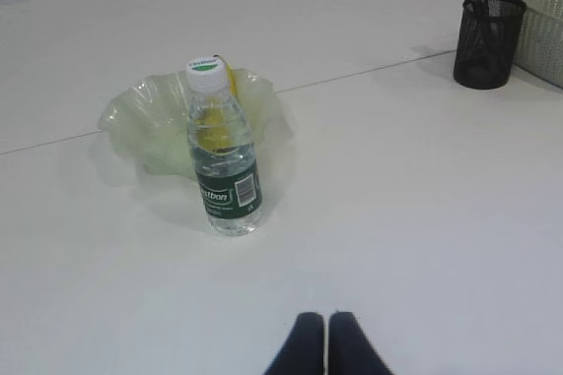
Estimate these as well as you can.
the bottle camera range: 414 mm
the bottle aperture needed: 54 mm
